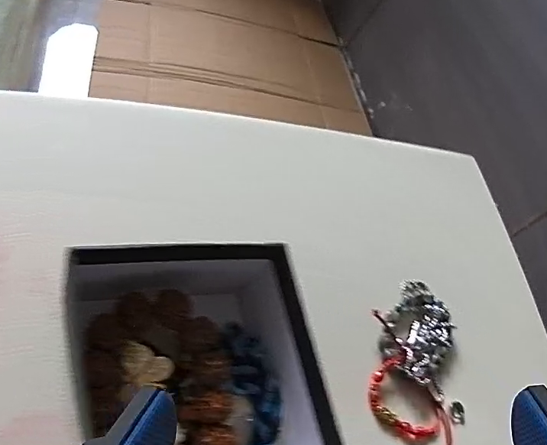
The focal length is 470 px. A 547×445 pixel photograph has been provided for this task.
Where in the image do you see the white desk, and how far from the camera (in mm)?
(200, 188), 293 mm

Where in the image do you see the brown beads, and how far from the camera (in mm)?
(200, 417), 199 mm

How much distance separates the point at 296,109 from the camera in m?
1.07

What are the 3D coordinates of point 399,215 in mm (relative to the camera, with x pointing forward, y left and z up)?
(360, -98, 6)

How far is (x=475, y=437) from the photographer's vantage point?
0.28 m

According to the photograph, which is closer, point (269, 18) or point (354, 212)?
point (354, 212)

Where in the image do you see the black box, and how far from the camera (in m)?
[303,345], 0.211 m

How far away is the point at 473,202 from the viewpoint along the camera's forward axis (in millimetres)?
413

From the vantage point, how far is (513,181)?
2.562ft

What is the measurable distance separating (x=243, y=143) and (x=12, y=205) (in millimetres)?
163

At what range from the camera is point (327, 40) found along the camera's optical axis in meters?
1.30

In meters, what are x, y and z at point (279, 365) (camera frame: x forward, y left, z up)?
(0.221, -0.002, -0.069)

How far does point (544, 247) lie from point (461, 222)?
444mm

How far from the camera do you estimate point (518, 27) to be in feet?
2.52

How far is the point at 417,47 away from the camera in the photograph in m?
1.02

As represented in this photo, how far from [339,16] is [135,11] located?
24.13 inches

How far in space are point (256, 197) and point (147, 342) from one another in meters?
0.13

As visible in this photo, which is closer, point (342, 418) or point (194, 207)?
point (342, 418)

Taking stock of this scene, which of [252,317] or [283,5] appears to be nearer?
[252,317]

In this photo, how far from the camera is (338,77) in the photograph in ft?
3.99
